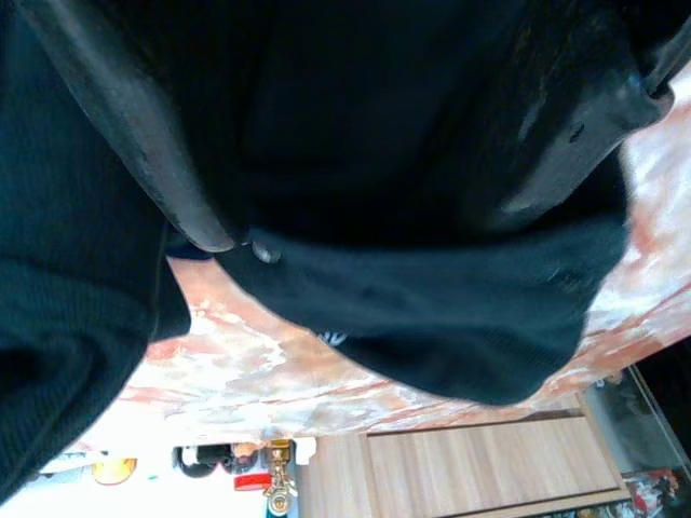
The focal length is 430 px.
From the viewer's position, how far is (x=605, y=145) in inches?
2.46

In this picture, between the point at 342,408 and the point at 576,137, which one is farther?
the point at 342,408

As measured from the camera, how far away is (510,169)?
73 mm

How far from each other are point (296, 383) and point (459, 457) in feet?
1.638

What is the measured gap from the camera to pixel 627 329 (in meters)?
0.516

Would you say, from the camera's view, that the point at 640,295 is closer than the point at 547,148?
No

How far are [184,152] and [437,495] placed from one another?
0.902 metres

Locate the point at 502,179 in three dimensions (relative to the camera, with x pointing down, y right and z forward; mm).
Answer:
(-16, 27, 76)

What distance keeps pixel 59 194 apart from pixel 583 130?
99mm

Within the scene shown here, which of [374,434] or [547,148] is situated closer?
[547,148]

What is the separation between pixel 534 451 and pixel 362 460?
1.194ft

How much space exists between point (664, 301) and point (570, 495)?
0.598 metres

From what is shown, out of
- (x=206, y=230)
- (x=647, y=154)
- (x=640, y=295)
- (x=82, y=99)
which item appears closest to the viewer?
(x=82, y=99)

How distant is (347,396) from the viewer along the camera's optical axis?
607mm

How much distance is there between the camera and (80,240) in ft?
0.301

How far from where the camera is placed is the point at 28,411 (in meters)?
0.097

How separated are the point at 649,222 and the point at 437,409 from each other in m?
0.501

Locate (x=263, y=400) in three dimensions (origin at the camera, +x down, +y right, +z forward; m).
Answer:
(0.179, -0.111, 0.575)

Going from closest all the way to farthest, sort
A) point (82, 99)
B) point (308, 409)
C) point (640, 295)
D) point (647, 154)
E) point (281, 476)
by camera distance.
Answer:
point (82, 99), point (647, 154), point (640, 295), point (308, 409), point (281, 476)

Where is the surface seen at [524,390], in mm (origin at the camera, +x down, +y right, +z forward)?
(44, 64, 154)

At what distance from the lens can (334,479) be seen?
2.968ft

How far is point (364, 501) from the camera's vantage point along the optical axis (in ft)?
2.665

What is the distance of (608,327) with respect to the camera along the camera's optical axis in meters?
0.495
